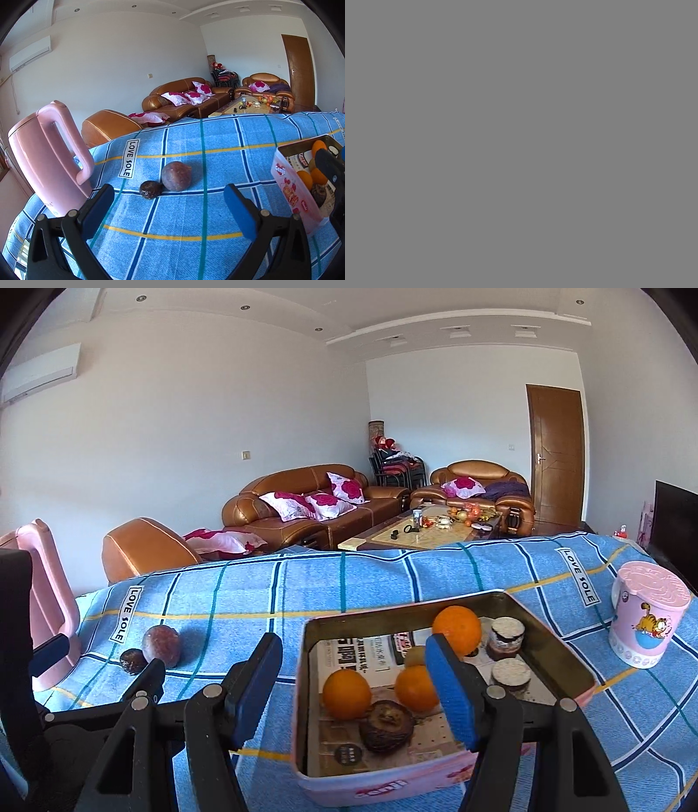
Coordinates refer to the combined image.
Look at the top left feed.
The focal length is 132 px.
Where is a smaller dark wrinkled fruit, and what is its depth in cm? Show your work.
Position in the image: (150, 189)
Endpoints: (139, 190), (163, 190)
Size in the image = 163 − 139 = 24 px
Physical size ≈ 3.9 cm
Distance from the camera = focal length × physical size ÷ size in the image = 132 × 3.9 ÷ 24 = 21.4 cm
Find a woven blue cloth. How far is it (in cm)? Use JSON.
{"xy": [194, 211], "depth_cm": 16.8}
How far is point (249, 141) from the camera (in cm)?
22.4
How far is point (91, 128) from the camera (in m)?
1.03
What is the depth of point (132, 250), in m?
0.13
